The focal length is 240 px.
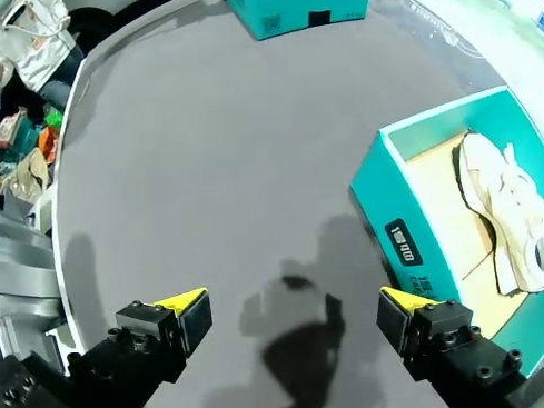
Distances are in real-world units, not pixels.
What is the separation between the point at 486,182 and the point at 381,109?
0.217 metres

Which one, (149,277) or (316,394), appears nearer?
(316,394)

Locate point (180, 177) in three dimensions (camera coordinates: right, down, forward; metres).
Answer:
(-0.151, -0.044, 0.368)

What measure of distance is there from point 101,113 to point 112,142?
0.145m

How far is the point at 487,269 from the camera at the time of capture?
0.247 m

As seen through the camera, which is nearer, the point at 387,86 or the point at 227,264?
the point at 227,264

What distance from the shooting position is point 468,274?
0.254m

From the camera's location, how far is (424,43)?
1.318 feet

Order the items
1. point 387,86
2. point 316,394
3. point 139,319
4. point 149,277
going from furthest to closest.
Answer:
point 387,86 > point 149,277 > point 316,394 > point 139,319

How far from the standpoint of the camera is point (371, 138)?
34.2cm

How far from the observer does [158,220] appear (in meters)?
0.353

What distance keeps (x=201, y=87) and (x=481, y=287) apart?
0.623 meters

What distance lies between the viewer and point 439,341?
0.054 metres

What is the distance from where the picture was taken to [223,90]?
0.412 metres

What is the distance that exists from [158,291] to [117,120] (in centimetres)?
39.7

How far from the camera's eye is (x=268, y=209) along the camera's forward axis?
33.2cm

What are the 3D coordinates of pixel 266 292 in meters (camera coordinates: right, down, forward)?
(-0.009, 0.118, 0.300)
